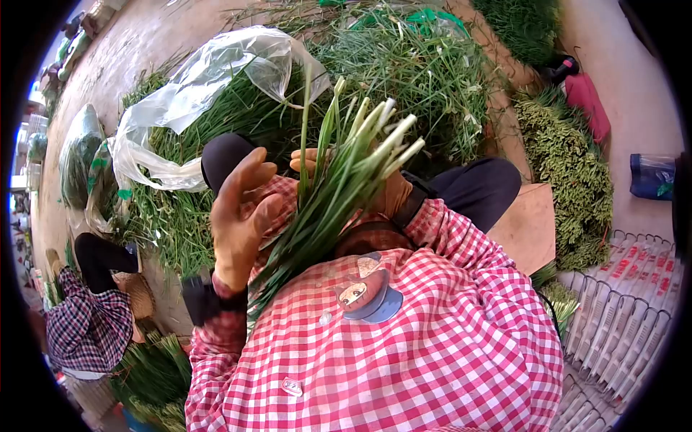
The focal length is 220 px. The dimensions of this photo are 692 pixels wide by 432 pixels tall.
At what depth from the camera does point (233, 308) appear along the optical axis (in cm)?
24.2

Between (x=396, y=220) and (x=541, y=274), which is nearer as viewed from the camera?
(x=396, y=220)

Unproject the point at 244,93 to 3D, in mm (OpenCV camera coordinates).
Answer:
(-289, -311, 492)

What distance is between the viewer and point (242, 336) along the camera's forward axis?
254 millimetres

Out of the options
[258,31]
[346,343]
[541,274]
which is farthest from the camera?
[541,274]

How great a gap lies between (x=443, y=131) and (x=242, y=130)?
55.1 centimetres

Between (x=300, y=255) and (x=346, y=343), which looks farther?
(x=300, y=255)

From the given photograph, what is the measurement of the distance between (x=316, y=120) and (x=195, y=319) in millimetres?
546

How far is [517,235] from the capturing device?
0.513 metres

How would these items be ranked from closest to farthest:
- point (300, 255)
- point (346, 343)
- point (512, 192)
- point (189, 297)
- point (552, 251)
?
1. point (346, 343)
2. point (189, 297)
3. point (300, 255)
4. point (512, 192)
5. point (552, 251)

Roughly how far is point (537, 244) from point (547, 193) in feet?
0.564

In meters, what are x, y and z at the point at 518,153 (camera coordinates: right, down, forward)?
(0.777, -0.256, 0.805)

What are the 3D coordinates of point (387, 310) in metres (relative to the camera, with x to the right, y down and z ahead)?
(0.034, 0.095, 0.192)

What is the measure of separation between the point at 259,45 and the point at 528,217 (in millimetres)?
905

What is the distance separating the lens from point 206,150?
0.306 m

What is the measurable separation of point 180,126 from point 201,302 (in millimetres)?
481

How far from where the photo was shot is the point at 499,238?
0.505 m

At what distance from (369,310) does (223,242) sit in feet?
0.566

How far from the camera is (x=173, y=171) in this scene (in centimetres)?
42.8

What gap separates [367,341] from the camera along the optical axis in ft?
0.528

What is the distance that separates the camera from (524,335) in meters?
0.120

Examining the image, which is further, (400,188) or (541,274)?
(541,274)

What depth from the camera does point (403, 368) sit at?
0.127 meters
